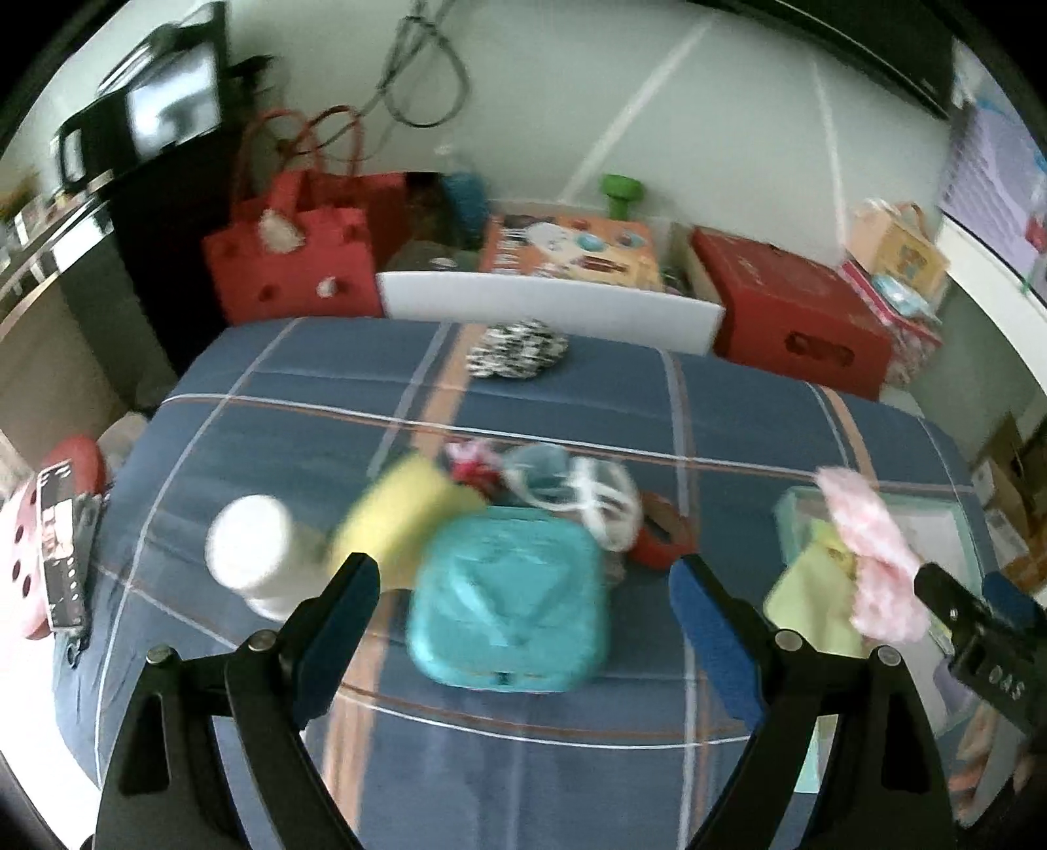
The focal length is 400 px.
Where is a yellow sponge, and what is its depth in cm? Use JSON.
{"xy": [399, 510], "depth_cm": 16.6}
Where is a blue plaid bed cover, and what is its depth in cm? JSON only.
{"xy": [326, 406], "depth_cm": 33.3}
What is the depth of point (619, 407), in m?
0.347
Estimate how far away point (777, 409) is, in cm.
35.9
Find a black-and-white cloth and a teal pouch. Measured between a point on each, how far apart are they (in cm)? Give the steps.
Black-and-white cloth: pixel (516, 346), depth ≈ 34.9 cm
Teal pouch: pixel (511, 608), depth ≈ 15.7 cm
Gap across the image ≈ 15.7 cm
Depth gap = 34.9 - 15.7 = 19.2 cm
Total distance = sqrt(gap across the image^2 + depth gap^2) = sqrt(15.7^2 + 19.2^2) = 24.8 cm
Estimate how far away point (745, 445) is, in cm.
32.5
